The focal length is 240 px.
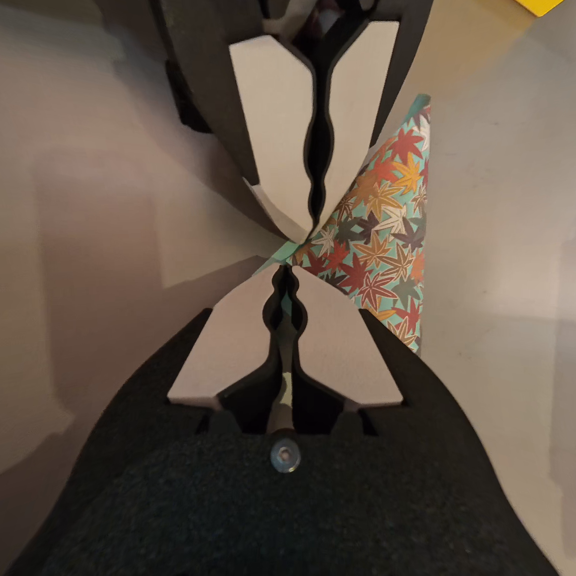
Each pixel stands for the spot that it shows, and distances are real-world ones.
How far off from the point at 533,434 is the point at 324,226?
0.851ft

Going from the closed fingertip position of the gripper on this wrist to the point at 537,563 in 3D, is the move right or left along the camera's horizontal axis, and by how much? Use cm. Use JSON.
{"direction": "right", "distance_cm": 4.2}

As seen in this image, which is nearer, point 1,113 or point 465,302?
point 1,113

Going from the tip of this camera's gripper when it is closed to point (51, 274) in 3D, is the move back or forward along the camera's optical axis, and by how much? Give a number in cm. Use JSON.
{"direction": "back", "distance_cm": 2.8}

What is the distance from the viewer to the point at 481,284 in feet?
0.642

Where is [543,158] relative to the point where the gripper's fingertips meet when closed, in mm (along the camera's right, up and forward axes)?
(236, 108, 80)

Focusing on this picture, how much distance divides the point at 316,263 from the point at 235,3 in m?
0.100

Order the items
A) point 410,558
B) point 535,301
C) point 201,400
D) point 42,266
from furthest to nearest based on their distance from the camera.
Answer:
point 535,301, point 42,266, point 201,400, point 410,558

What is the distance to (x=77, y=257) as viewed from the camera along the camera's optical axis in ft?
0.387

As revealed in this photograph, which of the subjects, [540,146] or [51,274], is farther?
[540,146]

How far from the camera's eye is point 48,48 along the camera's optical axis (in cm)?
11.6

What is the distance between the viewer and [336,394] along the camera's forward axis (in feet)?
0.213

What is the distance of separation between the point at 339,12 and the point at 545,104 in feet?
0.892

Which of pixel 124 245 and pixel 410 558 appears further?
pixel 124 245

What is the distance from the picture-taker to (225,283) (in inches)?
5.44

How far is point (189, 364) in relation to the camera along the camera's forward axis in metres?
0.072

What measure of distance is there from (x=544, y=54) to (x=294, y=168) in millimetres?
317

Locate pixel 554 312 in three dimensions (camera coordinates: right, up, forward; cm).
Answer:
(24.4, -2.2, 22.1)

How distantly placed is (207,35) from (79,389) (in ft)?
0.489

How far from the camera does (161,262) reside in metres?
0.129

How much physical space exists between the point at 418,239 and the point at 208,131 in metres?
0.107

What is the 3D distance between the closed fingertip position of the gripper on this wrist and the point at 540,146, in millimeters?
273

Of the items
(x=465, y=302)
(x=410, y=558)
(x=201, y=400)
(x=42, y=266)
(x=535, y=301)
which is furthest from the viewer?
(x=535, y=301)

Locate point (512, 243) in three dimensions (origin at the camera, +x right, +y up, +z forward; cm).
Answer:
(19.3, 3.9, 20.8)

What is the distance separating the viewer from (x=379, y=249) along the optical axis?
118 millimetres

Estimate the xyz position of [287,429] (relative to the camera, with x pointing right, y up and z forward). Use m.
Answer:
(0.000, -0.085, 0.145)

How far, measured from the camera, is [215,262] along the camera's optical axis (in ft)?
0.449
